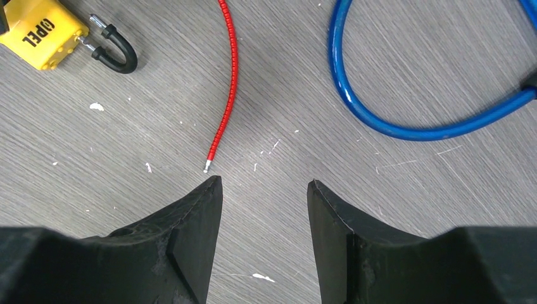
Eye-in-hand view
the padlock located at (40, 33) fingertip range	18 centimeters
